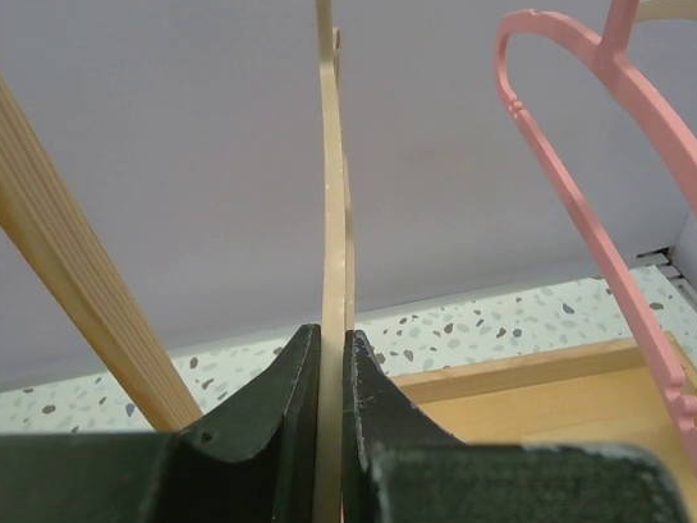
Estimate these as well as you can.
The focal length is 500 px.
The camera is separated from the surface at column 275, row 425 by 7.7cm.
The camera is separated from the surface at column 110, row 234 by 63.8cm.
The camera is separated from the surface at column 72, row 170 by 57.5cm.
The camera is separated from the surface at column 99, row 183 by 59.0cm.
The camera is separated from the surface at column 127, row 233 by 64.1cm.
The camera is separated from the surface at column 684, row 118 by 63.8cm.
